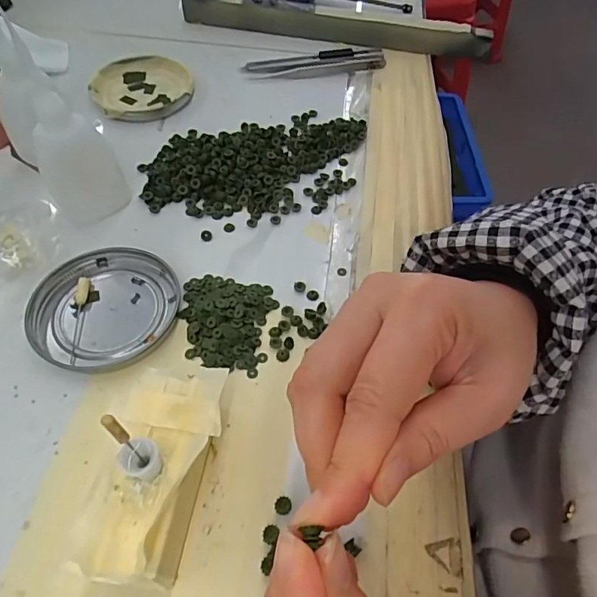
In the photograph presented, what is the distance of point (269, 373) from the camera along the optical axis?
0.263 meters

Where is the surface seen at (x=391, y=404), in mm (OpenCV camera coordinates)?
(30, 33, 149)

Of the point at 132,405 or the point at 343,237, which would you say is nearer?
the point at 132,405

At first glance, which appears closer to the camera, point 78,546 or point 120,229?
point 78,546

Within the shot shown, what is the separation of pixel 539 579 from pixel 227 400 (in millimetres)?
192

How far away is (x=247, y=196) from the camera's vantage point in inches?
13.05

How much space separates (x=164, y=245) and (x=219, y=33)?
0.901 ft

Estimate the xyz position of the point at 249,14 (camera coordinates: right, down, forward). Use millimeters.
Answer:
(-47, -274, 454)

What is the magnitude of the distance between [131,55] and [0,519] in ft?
1.217

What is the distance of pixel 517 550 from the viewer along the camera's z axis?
260 millimetres

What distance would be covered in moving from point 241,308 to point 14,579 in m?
0.154

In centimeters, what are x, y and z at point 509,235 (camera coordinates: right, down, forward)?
(9.5, -2.9, 20.4)

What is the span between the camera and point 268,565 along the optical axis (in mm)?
211

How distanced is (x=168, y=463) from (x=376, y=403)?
10.5 cm

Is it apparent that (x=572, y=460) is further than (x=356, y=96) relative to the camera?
No

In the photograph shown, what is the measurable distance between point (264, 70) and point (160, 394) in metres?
0.317

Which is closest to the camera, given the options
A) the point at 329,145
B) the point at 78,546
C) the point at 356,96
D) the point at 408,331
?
the point at 408,331

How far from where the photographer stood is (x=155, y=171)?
0.348m

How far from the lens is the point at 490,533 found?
280mm

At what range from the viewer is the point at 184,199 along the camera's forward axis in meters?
0.334

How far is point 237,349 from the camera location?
0.879 feet

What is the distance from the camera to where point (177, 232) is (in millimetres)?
320

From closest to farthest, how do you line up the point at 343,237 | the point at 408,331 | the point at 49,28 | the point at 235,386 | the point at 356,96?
the point at 408,331, the point at 235,386, the point at 343,237, the point at 356,96, the point at 49,28
